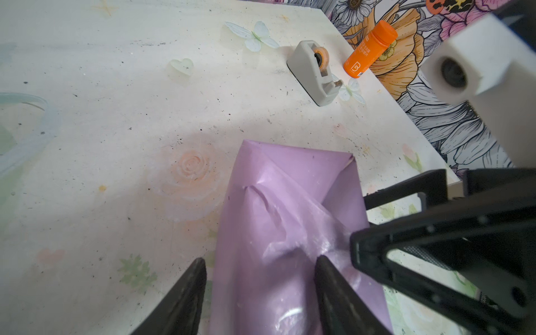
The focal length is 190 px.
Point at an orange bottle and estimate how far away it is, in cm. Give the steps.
Position in the image: (382, 36)
Edges: (361, 42), (377, 57)
Apparent span = sqrt((377 - 361)^2 + (57 - 42)^2) = 22 px
Actual span: about 5.1 cm
Depth = focal length * actual span / apparent span = 190 * 5.1 / 22 = 44.0 cm
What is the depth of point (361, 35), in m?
0.60
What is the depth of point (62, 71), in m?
0.22
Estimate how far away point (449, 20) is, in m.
0.45
